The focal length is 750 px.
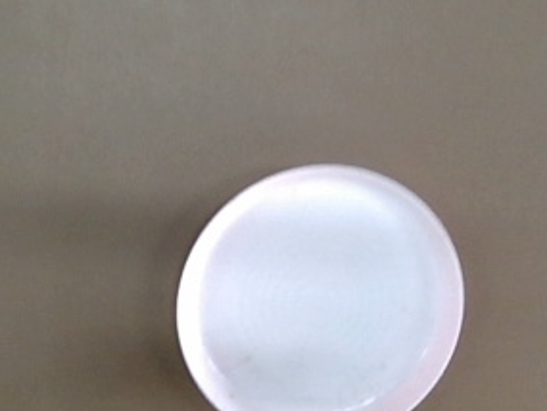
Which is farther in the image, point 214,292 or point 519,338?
point 519,338

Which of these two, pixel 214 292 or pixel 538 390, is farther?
pixel 538 390

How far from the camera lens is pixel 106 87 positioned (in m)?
0.455

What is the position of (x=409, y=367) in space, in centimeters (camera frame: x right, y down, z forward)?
(9.1, 10.9, 49.2)

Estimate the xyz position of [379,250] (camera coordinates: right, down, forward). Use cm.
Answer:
(6.9, 3.0, 48.5)

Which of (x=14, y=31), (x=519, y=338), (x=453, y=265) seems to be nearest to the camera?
(x=14, y=31)

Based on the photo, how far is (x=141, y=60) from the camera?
45.6 centimetres

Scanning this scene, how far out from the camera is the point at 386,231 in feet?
1.585

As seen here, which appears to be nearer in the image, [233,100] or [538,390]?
[233,100]

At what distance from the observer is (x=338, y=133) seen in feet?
1.559

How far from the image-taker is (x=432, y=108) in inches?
18.89

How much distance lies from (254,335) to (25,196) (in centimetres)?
16.8

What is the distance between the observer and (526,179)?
19.40 inches

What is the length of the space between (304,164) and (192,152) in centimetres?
7.0

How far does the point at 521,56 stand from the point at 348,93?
0.370 ft

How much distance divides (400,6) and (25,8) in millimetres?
223

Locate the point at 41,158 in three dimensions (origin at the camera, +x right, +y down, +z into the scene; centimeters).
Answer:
(-14.1, -2.8, 45.6)

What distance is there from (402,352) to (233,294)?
4.76 inches

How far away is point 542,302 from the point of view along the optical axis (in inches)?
19.88

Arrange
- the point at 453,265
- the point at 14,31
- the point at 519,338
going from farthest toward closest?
the point at 519,338 > the point at 453,265 > the point at 14,31

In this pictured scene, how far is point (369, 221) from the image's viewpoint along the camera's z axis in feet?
1.578

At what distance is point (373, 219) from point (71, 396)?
228mm

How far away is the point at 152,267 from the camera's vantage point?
1.548ft
